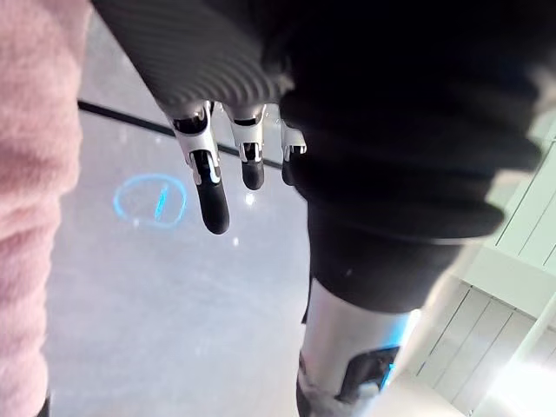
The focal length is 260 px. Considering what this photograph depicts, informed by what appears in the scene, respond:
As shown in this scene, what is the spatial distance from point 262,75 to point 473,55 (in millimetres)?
42

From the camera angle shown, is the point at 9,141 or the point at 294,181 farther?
the point at 9,141

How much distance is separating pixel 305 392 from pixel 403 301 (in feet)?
0.157

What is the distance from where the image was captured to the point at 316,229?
0.213 feet

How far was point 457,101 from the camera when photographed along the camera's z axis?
1.70 inches

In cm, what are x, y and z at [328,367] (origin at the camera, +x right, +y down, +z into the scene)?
(1.3, 4.4, 7.7)

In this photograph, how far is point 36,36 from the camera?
0.267 feet

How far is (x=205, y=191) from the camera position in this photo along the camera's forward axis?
5.43 inches

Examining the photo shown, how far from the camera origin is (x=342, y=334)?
2.76 inches

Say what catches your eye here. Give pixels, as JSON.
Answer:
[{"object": "blue ring", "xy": [149, 201]}]

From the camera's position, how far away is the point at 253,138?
141 millimetres

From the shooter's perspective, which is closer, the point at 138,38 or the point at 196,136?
the point at 138,38

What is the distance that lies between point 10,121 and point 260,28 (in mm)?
96

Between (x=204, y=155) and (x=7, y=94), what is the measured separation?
0.227 feet

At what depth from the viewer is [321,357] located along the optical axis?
0.252ft

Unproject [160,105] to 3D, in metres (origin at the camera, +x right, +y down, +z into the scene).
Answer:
(-0.046, -0.041, 0.096)

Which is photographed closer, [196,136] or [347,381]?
[347,381]

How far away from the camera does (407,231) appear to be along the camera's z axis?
0.054 m
